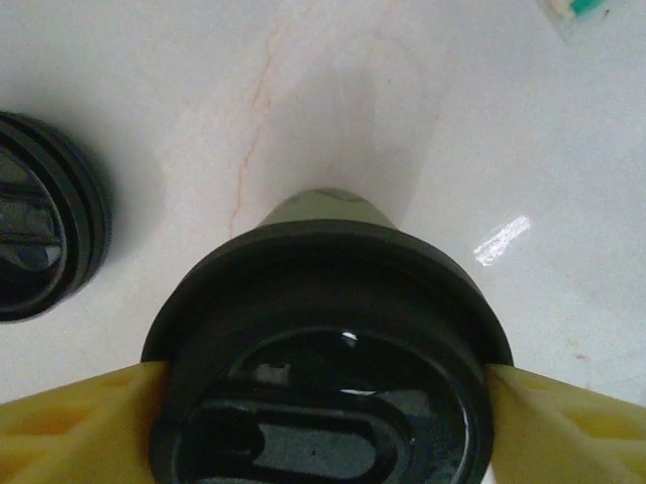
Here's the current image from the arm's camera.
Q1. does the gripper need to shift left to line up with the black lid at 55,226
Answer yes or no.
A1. yes

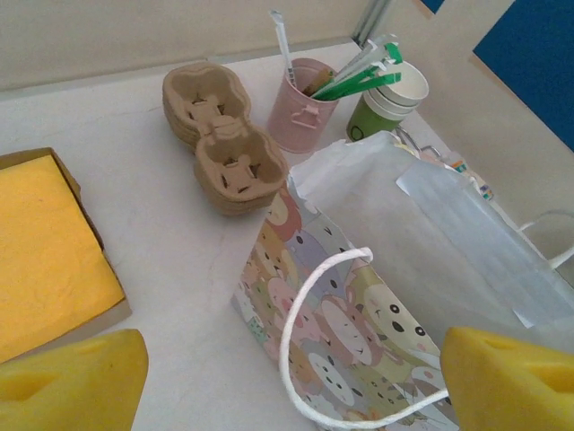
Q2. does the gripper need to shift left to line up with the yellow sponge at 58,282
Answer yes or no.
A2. yes

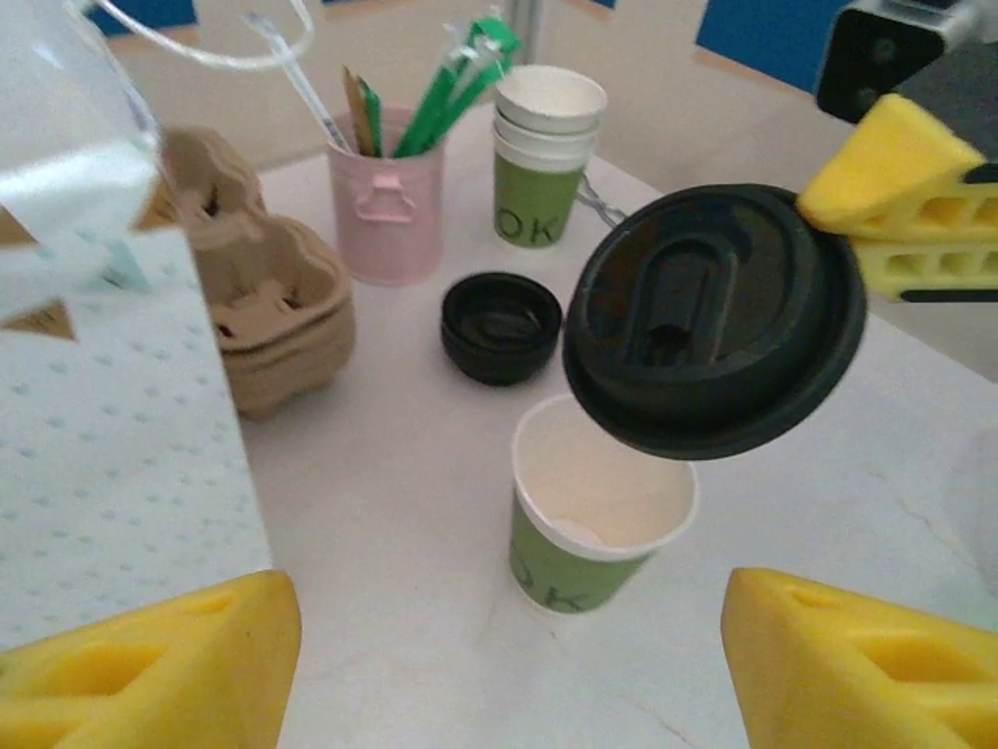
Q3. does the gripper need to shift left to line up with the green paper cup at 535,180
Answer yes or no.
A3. no

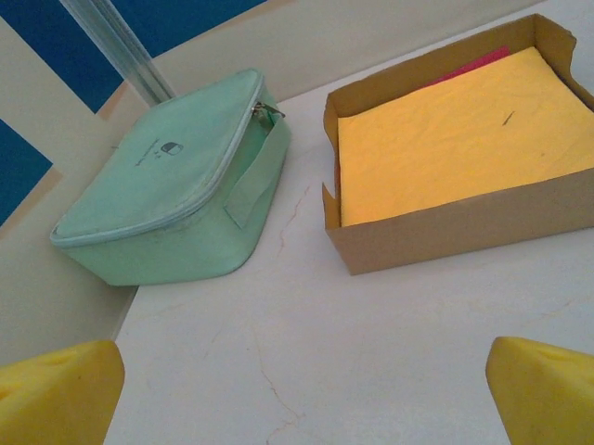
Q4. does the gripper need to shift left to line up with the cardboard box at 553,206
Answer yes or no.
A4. no

